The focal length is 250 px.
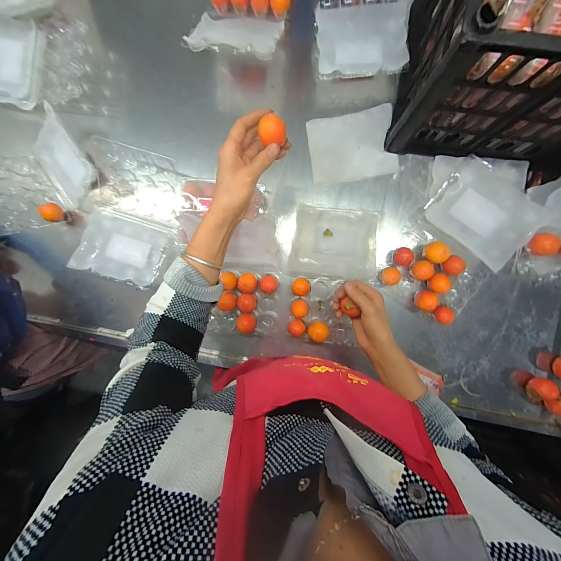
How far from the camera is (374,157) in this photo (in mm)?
579

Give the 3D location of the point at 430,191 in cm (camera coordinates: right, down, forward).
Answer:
(33.9, -20.1, 56.8)

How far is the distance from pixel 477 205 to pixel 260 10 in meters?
0.64

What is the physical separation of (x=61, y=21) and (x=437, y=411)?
1.09 m

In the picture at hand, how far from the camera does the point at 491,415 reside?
0.55 meters

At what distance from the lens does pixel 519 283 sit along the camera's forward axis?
22.11 inches

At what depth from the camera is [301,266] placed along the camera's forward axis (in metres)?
0.58

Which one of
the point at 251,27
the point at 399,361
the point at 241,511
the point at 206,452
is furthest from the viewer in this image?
the point at 251,27

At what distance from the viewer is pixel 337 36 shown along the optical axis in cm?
54.2

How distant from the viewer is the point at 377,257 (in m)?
0.56

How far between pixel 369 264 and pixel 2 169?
0.89 m

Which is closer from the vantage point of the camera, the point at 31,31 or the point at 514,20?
the point at 514,20

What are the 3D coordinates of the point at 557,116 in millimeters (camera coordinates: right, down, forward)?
(463, -275, 421)

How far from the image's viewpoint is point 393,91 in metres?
0.57

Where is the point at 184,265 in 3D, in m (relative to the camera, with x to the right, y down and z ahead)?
(-0.137, -0.022, 0.358)

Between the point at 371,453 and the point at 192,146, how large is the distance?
0.67 metres

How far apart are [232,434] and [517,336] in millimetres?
666

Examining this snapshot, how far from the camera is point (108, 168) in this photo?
569 mm

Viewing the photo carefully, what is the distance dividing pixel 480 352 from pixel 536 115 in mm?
467

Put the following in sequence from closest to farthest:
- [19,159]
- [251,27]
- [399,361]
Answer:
[399,361]
[251,27]
[19,159]

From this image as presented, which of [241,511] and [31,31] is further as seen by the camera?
[31,31]

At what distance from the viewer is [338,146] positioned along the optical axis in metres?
0.57

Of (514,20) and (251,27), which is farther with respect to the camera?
(251,27)
